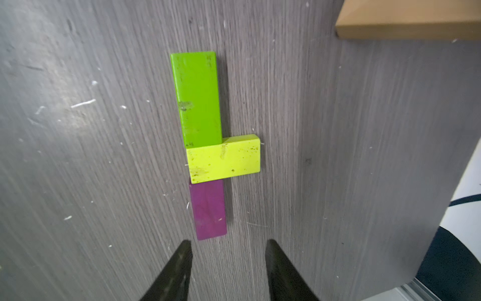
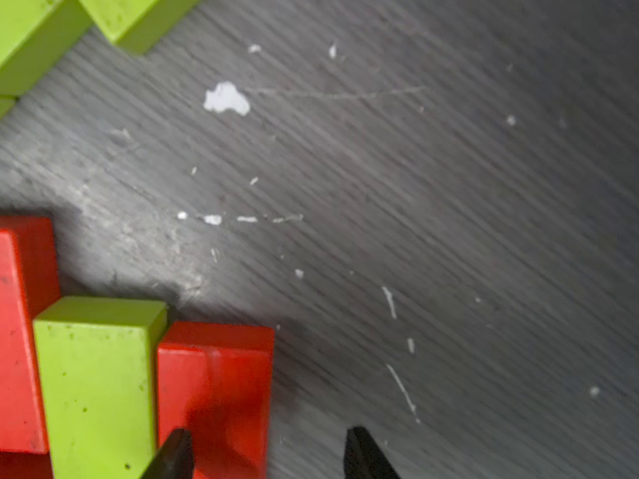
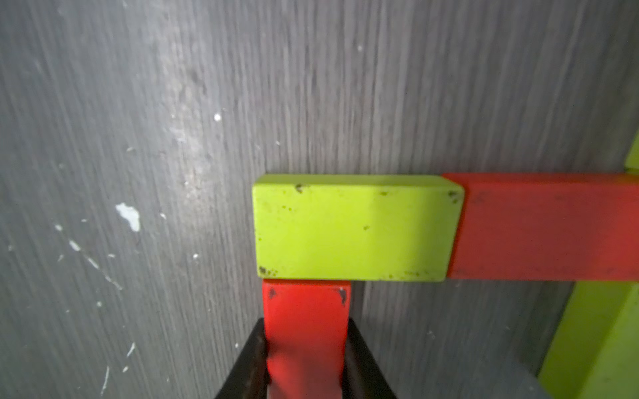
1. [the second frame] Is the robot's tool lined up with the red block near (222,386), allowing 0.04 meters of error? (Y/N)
Y
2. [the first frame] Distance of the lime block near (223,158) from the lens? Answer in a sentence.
The z-distance from the camera to the lime block near (223,158) is 0.136 meters.
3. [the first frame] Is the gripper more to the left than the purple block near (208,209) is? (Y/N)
N
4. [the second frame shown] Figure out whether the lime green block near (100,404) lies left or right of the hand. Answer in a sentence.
To bring the tool in line with the lime green block near (100,404), nudge it left.
